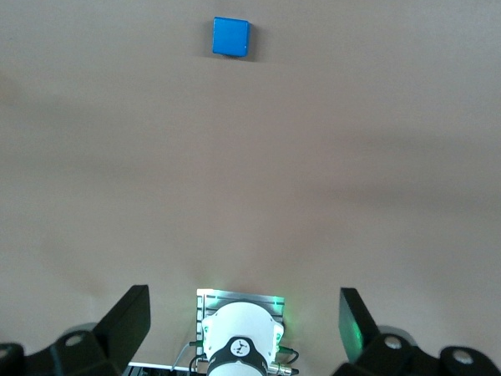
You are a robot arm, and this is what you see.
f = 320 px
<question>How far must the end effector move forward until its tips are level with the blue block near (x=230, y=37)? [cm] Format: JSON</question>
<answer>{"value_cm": 33.8}</answer>
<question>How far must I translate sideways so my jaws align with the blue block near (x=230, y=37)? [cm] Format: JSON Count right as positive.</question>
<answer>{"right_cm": -4.4}</answer>
